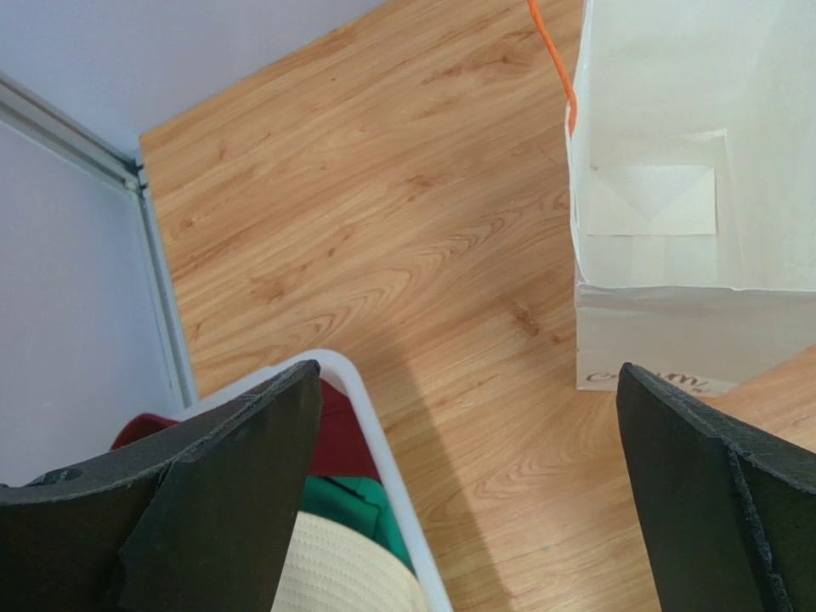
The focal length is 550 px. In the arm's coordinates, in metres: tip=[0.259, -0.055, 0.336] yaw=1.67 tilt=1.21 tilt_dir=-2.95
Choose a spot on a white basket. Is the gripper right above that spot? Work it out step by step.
White basket: pixel (366, 422)
Spot straight below the gripper: (563, 460)
Gap right in the picture ~ -0.127 m
Gap up in the picture ~ 0.020 m
Picture right, in the arm's axes = (cos(yaw), sin(yaw)) = (cos(1.67), sin(1.67)) = (-0.099, 0.995)
Picture up, in the arm's axes = (-sin(yaw), cos(yaw)) = (-0.995, -0.099)
Move = gap right * picture right + gap up * picture up = -0.127 * (-0.099, 0.995) + 0.020 * (-0.995, -0.099) = (-0.007, -0.128) m
Target = tip + move = (0.259, -0.055) + (-0.007, -0.128) = (0.252, -0.183) m
Length of the move = sqrt((-0.007)**2 + (-0.128)**2) = 0.128 m
Lined up (within 0.02 m)? 0.128 >= 0.02, so no
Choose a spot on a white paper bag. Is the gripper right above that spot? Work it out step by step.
White paper bag: pixel (736, 167)
Spot straight below the gripper: (563, 460)
Gap right in the picture ~ 0.152 m
Gap up in the picture ~ 0.228 m
Picture right, in the arm's axes = (cos(yaw), sin(yaw)) = (cos(1.67), sin(1.67)) = (-0.099, 0.995)
Picture up, in the arm's axes = (-sin(yaw), cos(yaw)) = (-0.995, -0.099)
Move = gap right * picture right + gap up * picture up = 0.152 * (-0.099, 0.995) + 0.228 * (-0.995, -0.099) = (-0.242, 0.129) m
Target = tip + move = (0.259, -0.055) + (-0.242, 0.129) = (0.017, 0.074) m
Length of the move = sqrt((-0.242)**2 + 0.129**2) = 0.274 m
Lined up (within 0.02 m)? 0.274 >= 0.02, so no
